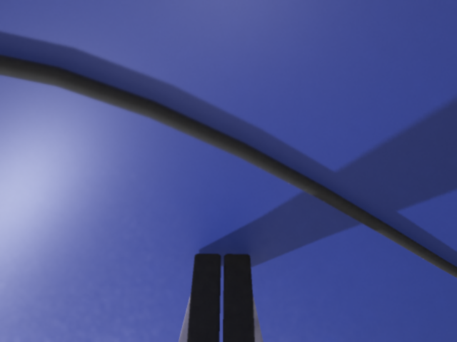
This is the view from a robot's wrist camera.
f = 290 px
Lateral offset direction of the spot at pixel <147, 337> relative to the TCP: left or right?
A. right B. left
-> B
Lateral offset direction of the spot at pixel <159, 340> relative to the TCP: left or right?
A. left B. right
-> A
Lateral offset direction of the spot at pixel <343, 322> relative to the TCP: left or right?
A. left B. right
-> B
How much does the wrist need to advance for the fingertips to be even with the spot at pixel <147, 337>?
-> 0.011 m.
How far in front of the end effector tip, along its axis, is the spot at pixel <343, 322>?
-> 0.005 m.
